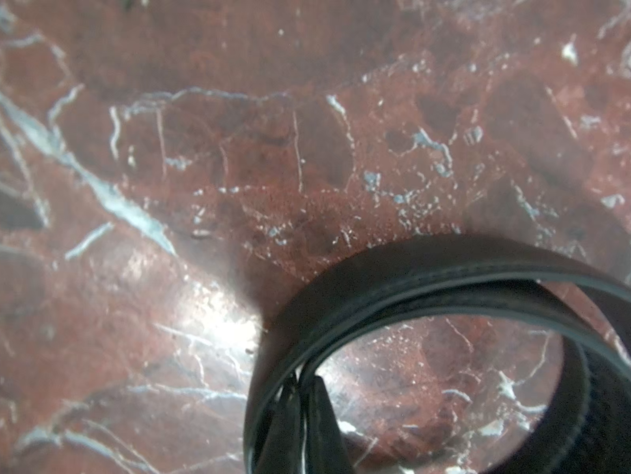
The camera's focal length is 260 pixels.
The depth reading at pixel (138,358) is 10.8 centimetres.
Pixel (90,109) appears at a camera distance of 8.1 centimetres.
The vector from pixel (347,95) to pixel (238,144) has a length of 4.0 centimetres.
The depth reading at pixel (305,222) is 10.1 centimetres.
